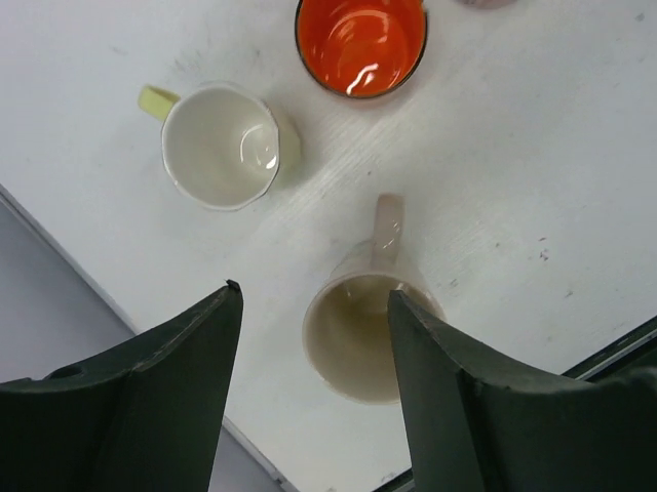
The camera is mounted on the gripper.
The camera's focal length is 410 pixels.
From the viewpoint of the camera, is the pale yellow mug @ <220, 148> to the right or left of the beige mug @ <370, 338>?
left
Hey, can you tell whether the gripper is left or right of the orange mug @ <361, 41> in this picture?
left
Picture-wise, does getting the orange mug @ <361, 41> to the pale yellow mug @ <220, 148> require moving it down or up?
down
